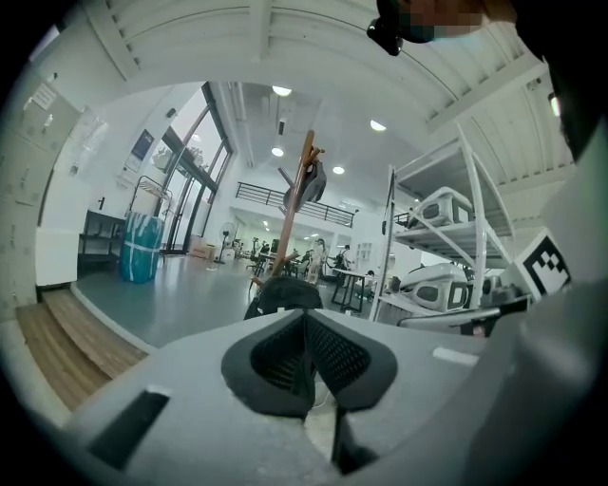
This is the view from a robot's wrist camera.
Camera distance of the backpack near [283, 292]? roughly 43 centimetres
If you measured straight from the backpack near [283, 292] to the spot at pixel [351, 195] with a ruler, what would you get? roughly 680 centimetres
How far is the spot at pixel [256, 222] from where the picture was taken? roughly 608 centimetres
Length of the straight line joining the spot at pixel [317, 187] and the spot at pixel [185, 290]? roughly 236 centimetres
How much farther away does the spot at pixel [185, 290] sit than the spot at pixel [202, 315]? roughly 40 centimetres
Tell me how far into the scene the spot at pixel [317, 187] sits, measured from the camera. roughly 53 centimetres
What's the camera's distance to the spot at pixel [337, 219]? roughly 626 centimetres
